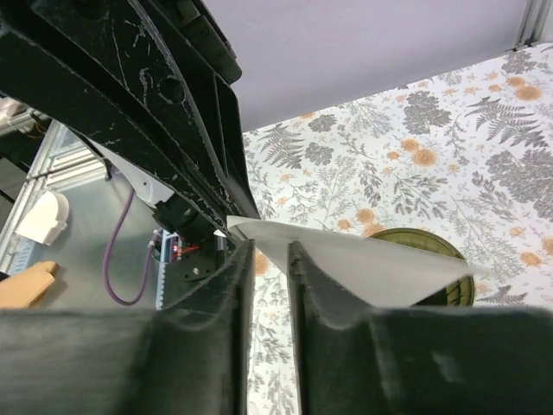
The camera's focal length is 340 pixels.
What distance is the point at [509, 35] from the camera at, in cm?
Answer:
approximately 74 cm
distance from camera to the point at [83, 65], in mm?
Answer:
approximately 102 mm
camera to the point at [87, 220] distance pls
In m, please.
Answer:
approximately 0.77 m
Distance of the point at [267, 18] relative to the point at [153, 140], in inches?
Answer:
approximately 25 in
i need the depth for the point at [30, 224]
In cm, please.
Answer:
approximately 78 cm
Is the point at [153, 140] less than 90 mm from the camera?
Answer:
no
